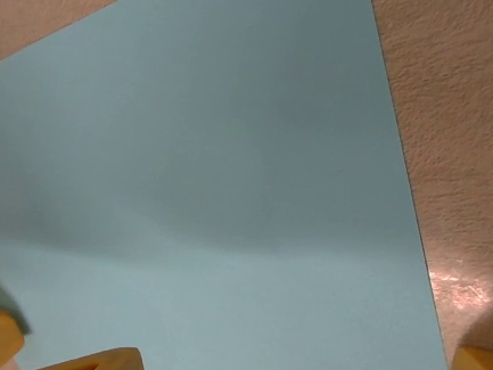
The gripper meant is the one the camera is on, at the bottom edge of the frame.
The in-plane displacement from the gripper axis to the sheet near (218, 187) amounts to 1.9 cm to the left and 3.0 cm up.
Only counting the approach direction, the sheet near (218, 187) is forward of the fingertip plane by 2.6 cm.
